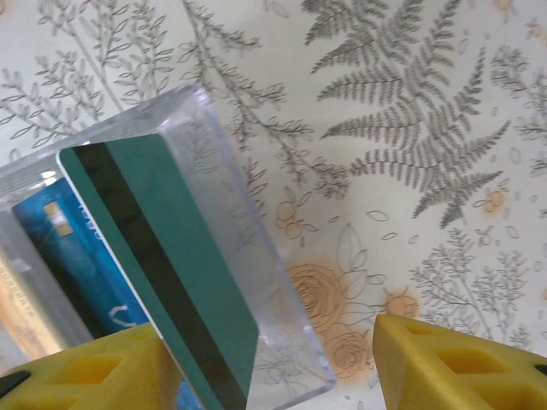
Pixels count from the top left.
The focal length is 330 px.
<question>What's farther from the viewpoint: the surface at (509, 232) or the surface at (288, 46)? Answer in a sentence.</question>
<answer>The surface at (509, 232) is the farther one.</answer>
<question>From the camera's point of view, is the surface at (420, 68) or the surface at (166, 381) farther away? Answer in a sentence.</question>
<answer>The surface at (420, 68) is deeper.</answer>
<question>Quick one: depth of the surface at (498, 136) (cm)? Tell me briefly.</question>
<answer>18.5 cm.</answer>
